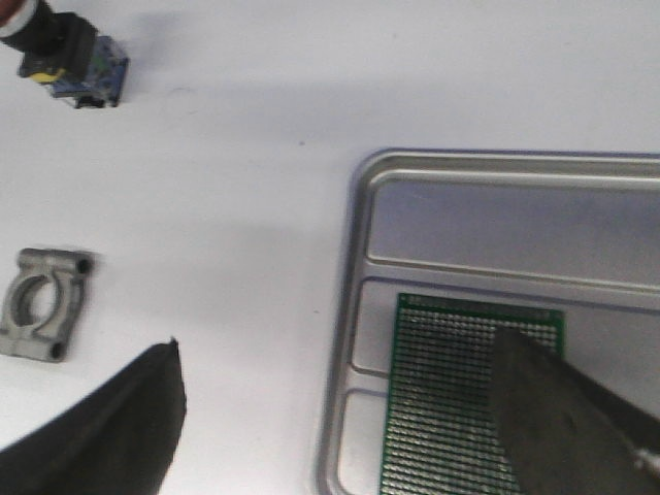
Tell me the distance between the camera and point 556,363. Give it in cm. Leave out the unit. Answer: 9.5
Is it point 329,202 or point 409,382 that's farther from the camera? Answer: point 329,202
Distance from point 409,382 to point 609,459 in cm? Leave out the unit. Answer: 12.5
How far is point 255,458 away from point 329,202 in cm? Leave out the unit. Answer: 11.1
